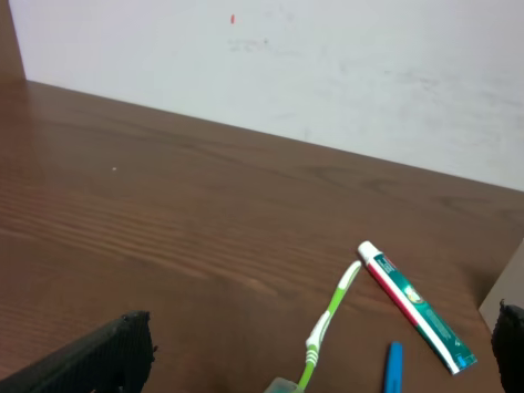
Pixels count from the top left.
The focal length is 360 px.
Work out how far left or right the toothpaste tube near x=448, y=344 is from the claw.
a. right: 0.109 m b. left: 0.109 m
a. right: 0.109 m
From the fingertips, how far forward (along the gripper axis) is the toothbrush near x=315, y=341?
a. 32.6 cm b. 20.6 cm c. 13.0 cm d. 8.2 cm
c. 13.0 cm
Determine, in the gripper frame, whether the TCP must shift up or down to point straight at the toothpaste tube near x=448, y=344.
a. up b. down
b. down
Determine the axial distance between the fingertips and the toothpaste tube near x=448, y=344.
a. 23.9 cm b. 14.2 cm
b. 14.2 cm
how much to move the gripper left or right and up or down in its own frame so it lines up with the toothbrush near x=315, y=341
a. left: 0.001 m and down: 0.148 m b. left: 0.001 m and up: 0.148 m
a. left: 0.001 m and down: 0.148 m
